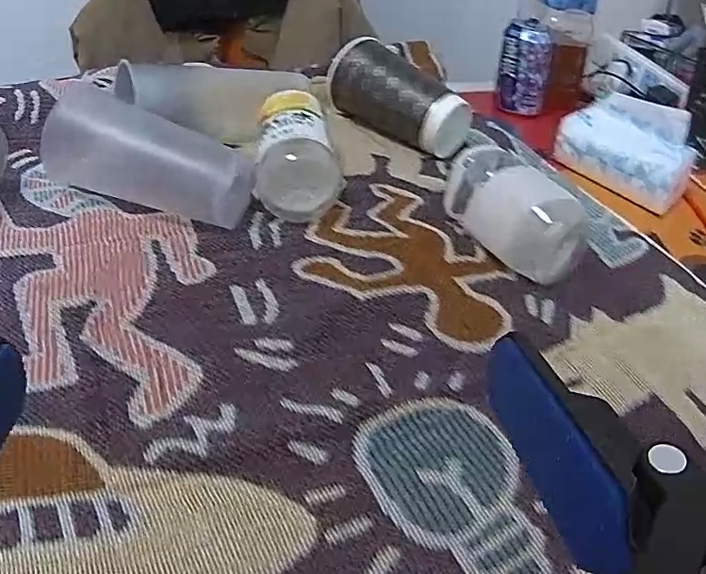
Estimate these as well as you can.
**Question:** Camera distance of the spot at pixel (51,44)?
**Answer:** 149.9cm

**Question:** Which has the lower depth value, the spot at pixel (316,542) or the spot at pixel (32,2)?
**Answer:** the spot at pixel (316,542)

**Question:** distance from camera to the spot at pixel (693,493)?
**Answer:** 7.1cm

